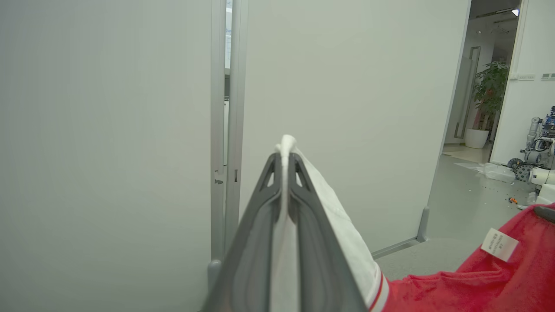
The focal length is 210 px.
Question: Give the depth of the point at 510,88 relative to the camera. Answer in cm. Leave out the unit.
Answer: 280.5

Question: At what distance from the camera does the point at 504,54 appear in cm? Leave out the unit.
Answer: 341.9

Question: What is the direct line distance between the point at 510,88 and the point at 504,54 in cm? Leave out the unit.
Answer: 117.2

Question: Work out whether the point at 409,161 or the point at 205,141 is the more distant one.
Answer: point at 409,161

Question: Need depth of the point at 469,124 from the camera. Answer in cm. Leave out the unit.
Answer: 404.2

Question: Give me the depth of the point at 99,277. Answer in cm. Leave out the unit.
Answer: 46.9

